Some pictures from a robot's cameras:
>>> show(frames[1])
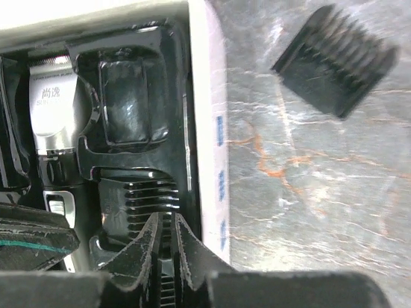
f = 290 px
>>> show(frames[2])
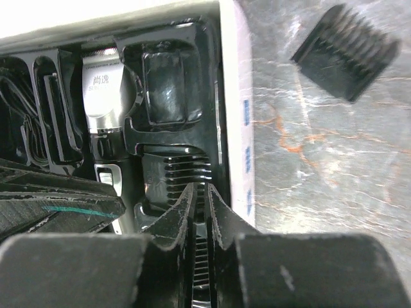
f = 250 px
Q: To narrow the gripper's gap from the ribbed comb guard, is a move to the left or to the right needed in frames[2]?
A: right
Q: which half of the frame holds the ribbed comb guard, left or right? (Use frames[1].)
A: right
